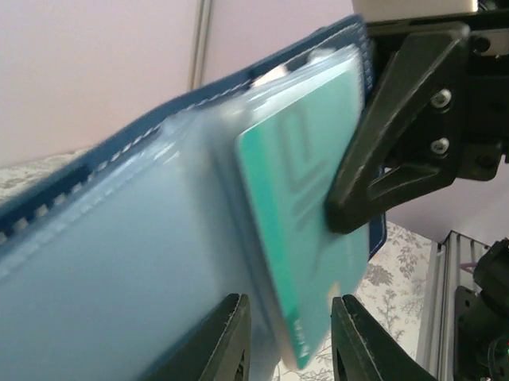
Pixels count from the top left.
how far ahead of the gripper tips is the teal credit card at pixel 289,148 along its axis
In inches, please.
0.4 in.
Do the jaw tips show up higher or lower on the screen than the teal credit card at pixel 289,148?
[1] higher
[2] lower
2
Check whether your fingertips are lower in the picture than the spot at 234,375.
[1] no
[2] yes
1
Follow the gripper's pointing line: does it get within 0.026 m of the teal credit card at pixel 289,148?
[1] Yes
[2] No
2
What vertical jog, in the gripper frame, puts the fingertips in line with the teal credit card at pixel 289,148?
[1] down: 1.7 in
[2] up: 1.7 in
2
